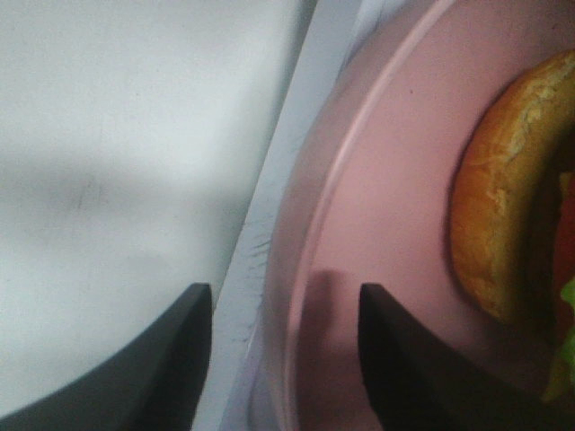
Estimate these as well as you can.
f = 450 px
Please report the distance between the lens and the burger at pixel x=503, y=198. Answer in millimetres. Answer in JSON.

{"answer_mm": 166}

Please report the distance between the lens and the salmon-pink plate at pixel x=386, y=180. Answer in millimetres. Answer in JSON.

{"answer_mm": 161}

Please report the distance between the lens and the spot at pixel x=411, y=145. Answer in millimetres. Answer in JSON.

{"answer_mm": 163}

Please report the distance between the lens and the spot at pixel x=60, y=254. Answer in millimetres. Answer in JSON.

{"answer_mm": 161}

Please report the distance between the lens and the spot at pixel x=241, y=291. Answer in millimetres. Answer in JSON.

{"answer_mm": 162}

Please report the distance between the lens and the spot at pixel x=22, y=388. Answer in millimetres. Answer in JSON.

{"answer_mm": 165}

